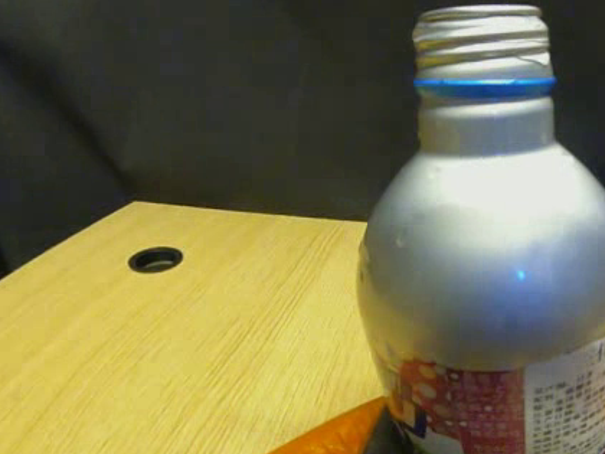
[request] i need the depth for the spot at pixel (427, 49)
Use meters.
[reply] 0.078 m
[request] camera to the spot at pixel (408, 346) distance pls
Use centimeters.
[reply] 8.5 cm
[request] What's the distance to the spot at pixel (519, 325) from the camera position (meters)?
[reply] 0.070 m
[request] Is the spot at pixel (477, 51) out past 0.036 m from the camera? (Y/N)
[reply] Y
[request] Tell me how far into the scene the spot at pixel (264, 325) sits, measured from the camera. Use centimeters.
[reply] 32.4 cm
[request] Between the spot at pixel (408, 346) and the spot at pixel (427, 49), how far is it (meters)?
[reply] 0.064 m
